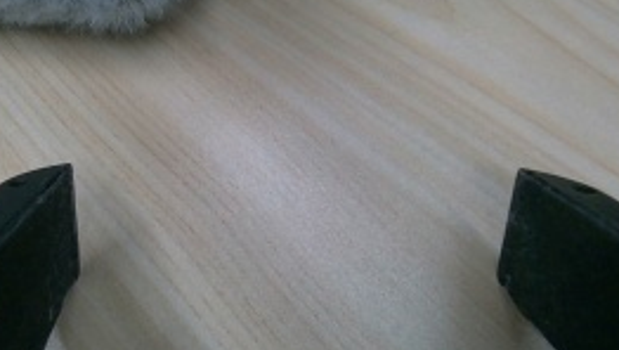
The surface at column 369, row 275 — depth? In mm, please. About 105 millimetres
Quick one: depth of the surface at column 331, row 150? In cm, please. About 11.6 centimetres
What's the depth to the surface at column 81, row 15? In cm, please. About 11.1 centimetres
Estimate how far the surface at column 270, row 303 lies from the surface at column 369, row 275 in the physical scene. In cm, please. About 2.0 centimetres
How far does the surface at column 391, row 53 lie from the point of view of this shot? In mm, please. About 131 millimetres
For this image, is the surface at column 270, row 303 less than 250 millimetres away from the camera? Yes
